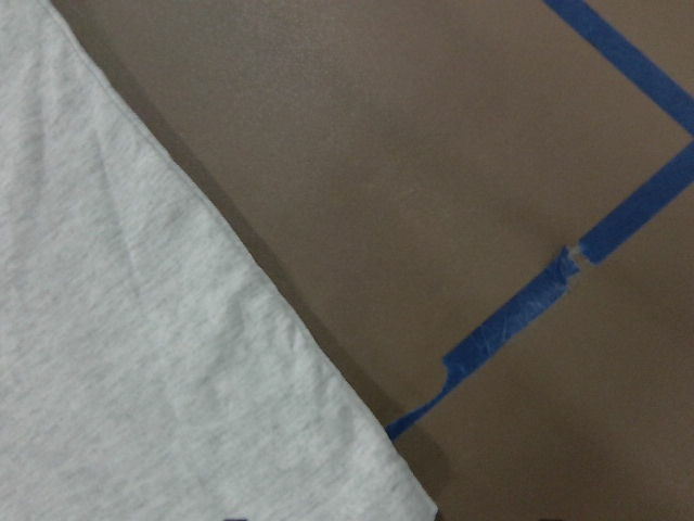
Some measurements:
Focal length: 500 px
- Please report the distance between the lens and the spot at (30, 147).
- 21.0 cm
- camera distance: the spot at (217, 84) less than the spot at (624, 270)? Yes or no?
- no
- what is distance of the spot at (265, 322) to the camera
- 17.9 cm
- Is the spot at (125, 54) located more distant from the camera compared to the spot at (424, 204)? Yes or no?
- yes
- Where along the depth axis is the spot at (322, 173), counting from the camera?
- 18.5 cm
